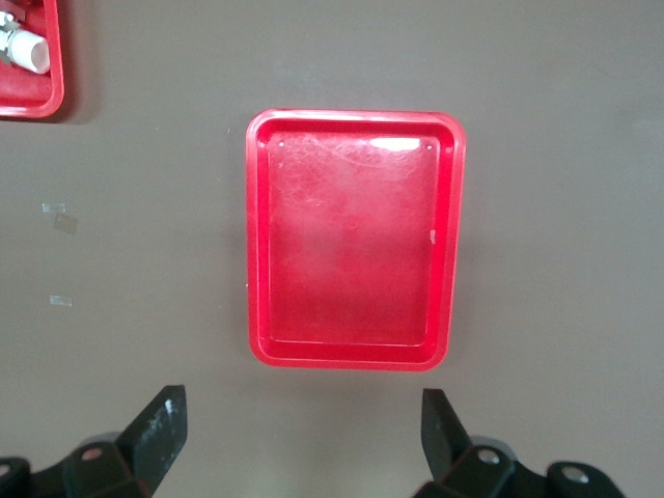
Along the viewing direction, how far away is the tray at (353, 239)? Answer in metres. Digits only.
0.536

